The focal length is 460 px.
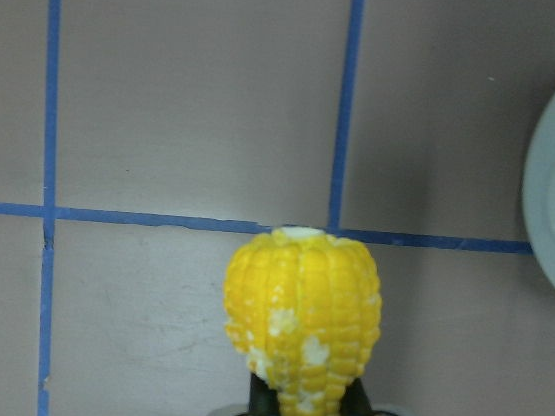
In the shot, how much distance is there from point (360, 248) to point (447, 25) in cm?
29.0

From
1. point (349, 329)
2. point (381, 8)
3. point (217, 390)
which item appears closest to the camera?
point (349, 329)

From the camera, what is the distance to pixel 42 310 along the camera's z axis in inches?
15.52

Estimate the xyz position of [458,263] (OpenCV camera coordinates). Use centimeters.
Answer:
(14.7, 4.5, 38.0)

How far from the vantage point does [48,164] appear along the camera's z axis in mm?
382

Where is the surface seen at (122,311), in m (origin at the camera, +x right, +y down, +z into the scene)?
(-0.133, 0.089, 0.392)

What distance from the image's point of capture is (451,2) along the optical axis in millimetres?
361

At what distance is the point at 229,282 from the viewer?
14.0 centimetres

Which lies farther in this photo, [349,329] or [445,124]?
[445,124]

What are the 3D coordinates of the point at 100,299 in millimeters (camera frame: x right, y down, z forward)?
(-152, 78, 392)

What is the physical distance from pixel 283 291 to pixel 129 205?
11.38 inches

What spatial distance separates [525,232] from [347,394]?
308 mm

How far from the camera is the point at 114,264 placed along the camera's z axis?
0.389 meters

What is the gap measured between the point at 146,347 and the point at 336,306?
0.314m

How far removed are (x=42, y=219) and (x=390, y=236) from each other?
0.954ft

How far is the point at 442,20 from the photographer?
0.363 m

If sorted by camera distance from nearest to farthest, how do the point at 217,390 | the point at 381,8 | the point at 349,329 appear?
the point at 349,329, the point at 381,8, the point at 217,390

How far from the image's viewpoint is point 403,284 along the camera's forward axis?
38.3 cm

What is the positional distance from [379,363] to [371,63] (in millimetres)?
245

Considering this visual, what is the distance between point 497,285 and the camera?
38.1 centimetres

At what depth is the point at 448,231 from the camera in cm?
37.8

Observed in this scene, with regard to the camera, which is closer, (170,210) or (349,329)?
(349,329)
